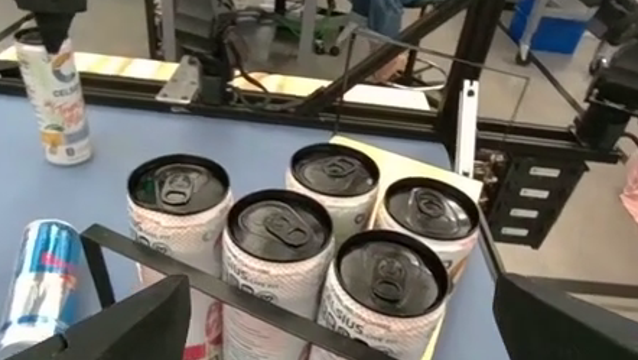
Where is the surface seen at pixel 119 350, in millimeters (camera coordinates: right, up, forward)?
(-31, -26, 69)

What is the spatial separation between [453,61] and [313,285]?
0.540 metres

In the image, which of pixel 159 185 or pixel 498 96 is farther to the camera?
pixel 498 96

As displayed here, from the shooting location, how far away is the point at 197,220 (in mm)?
231

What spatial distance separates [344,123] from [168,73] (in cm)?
33.5

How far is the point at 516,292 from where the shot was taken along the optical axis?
0.321 feet

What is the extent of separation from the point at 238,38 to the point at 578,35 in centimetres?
387.6

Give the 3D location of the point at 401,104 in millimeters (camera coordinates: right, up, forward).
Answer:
(143, 129, 827)

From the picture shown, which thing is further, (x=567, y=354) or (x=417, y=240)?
(x=417, y=240)

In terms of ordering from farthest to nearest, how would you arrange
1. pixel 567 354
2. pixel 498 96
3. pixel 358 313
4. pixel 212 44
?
pixel 498 96
pixel 212 44
pixel 358 313
pixel 567 354

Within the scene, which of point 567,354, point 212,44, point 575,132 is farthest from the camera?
point 575,132

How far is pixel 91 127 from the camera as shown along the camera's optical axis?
65.7 centimetres

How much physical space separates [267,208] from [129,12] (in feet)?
13.574

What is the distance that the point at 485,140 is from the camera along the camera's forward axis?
0.745m

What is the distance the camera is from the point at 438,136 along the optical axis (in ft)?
2.433

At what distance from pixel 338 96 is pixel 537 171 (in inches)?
13.63

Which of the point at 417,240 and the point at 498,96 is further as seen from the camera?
the point at 498,96

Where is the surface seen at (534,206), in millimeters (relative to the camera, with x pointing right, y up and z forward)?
(362, -45, 797)

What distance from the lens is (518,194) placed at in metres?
0.788

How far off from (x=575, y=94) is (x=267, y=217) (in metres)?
3.704

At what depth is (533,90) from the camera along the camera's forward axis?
11.300ft

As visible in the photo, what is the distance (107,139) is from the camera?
638 mm

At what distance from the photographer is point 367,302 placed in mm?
199
